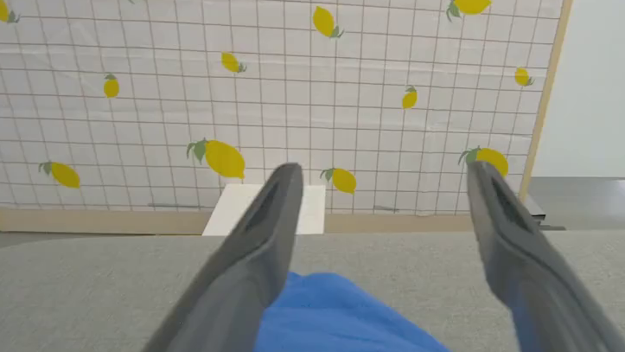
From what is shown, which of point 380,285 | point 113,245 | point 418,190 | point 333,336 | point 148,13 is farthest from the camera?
point 418,190

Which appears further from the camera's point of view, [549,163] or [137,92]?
[549,163]

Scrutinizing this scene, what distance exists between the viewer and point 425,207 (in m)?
0.96

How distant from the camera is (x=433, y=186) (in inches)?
36.67

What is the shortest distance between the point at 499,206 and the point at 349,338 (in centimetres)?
18.1

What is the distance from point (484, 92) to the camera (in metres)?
0.82

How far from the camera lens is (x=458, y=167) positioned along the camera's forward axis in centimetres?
90.7

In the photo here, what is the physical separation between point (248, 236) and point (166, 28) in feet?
2.61

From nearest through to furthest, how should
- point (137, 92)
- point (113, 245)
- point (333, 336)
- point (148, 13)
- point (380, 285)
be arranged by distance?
point (333, 336), point (380, 285), point (113, 245), point (148, 13), point (137, 92)

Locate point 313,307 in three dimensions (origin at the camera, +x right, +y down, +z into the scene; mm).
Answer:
(1, 83, 278)

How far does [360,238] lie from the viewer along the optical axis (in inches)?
17.06

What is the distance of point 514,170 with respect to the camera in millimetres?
902

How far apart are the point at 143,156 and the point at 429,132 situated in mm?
599

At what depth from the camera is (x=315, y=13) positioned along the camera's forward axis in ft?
2.51

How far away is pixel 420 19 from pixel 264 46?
30.0cm

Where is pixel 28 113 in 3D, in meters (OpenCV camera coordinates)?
(-0.553, -0.124, 0.883)

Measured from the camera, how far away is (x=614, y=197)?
1.16 m

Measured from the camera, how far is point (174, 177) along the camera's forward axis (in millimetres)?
944

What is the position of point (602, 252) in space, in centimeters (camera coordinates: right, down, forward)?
(29.2, 7.9, 39.3)

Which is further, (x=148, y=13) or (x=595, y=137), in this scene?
(x=595, y=137)

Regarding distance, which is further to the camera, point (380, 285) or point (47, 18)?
point (47, 18)

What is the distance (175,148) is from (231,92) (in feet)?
0.57

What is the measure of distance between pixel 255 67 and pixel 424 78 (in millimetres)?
331
